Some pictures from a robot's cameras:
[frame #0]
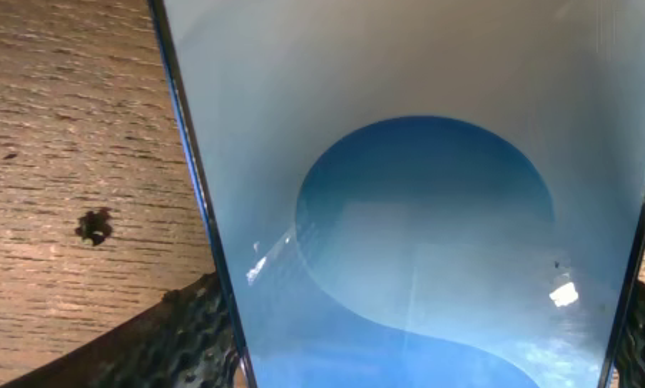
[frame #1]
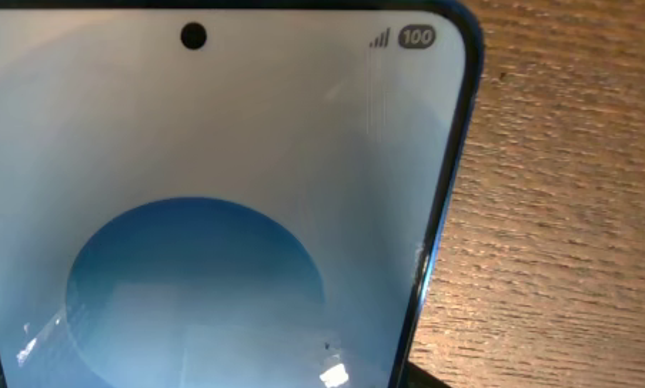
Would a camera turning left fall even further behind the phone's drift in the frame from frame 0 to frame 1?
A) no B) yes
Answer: A) no
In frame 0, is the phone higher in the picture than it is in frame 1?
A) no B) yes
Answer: B) yes
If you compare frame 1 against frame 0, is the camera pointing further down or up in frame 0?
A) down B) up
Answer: A) down
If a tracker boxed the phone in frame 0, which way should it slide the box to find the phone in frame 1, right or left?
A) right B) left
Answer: B) left
